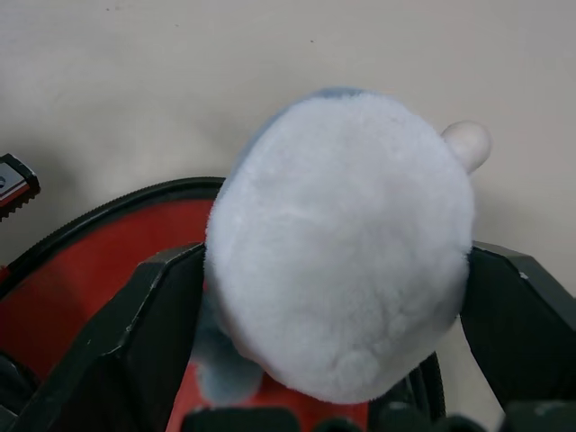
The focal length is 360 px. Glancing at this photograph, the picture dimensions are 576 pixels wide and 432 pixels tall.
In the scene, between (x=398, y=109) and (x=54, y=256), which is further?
(x=54, y=256)

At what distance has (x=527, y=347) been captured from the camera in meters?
0.067

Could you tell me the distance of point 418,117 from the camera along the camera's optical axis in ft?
0.293

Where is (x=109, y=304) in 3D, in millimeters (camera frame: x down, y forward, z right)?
(16, 65, -32)

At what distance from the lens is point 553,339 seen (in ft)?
0.202

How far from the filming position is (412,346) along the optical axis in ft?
0.271

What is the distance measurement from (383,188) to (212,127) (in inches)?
5.26

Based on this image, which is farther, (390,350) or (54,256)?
(54,256)

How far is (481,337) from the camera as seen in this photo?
0.081m

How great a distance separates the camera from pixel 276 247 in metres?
0.078

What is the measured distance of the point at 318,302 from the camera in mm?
77

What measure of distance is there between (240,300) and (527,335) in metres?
0.057

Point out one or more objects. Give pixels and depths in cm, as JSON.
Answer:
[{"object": "pale grey-white plush toy", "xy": [346, 243], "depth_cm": 7.8}]

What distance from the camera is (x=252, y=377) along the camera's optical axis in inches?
3.71

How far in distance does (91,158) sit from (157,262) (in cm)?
14.2

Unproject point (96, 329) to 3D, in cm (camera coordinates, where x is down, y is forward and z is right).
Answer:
(1.9, 6.0, -3.2)

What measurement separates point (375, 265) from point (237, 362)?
0.044 m
